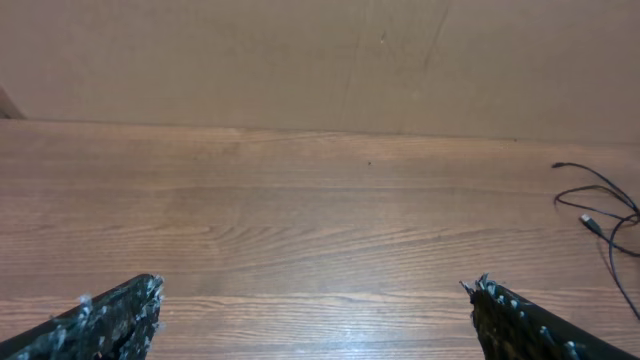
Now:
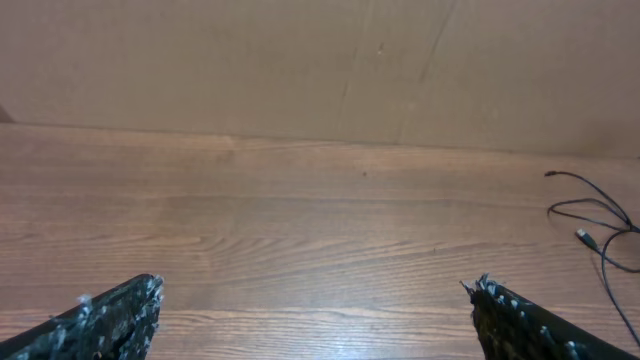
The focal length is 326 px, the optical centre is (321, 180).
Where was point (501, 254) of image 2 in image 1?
[506, 240]
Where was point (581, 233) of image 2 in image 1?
[585, 218]
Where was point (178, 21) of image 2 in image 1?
[183, 14]
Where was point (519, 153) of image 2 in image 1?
[523, 141]
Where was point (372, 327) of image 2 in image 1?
[379, 311]
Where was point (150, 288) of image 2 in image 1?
on the gripper
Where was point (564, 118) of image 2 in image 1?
[568, 105]
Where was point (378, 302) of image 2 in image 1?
[384, 287]
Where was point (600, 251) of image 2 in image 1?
[605, 236]
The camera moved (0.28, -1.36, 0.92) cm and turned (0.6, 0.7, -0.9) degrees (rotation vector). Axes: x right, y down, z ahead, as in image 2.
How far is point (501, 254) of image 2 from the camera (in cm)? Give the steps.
Match in image 1: (506, 240)
Lens distortion: small
With the camera's turn undone = (506, 240) rotated by (-0.6, -0.7, 0.9) degrees = (500, 246)
Disparity in y = 246 - 254 = -8 px, too small to triangulate
Estimated depth ≈ 61.2 cm
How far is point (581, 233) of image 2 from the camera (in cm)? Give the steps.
Match in image 1: (585, 218)
Lens distortion: small
With the camera's turn undone = (585, 218) rotated by (-0.6, -0.7, 0.9) degrees = (578, 225)
Disparity in y = 225 - 233 = -8 px, too small to triangulate
Estimated depth ≈ 66.5 cm
